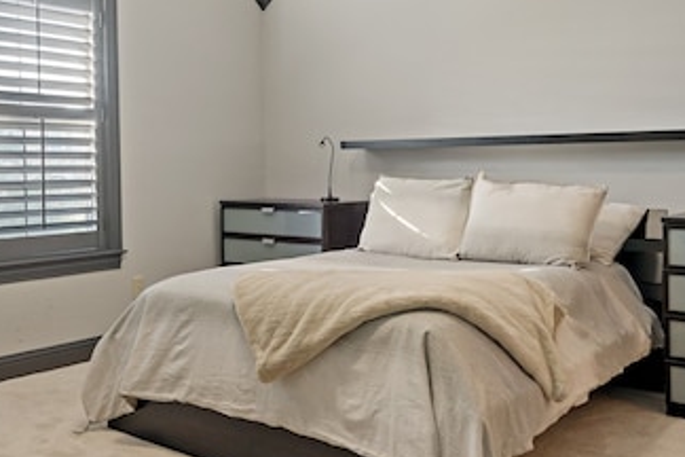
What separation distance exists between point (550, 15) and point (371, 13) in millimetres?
1155

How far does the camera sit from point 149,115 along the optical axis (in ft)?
15.0

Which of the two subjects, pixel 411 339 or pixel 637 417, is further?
pixel 637 417

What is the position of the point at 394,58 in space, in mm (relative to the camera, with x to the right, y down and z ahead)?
(316, -1065, 4766)

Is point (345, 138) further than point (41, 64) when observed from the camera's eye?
Yes

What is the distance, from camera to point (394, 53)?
15.6 ft

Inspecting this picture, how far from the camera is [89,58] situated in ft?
13.9

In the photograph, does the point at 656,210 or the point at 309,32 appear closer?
the point at 656,210

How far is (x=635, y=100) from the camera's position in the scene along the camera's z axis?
3.99 m

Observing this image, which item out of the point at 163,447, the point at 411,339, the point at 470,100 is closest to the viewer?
the point at 411,339

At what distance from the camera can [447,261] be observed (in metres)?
3.74

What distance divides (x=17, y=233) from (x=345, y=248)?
185 cm

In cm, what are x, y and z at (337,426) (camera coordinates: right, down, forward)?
(-2, 60, 240)

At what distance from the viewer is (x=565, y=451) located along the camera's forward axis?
3.03 meters

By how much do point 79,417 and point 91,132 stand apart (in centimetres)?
173

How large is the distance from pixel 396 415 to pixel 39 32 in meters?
2.93

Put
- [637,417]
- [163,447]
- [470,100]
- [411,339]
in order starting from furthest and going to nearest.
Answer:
[470,100] > [637,417] > [163,447] > [411,339]

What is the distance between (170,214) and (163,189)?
0.17m

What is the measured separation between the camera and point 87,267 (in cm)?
425

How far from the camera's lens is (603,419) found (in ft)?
11.2

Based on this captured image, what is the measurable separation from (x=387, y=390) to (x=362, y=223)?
2434 millimetres

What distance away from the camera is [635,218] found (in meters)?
3.76

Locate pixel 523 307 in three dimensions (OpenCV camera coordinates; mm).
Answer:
(572, 250, 2562)
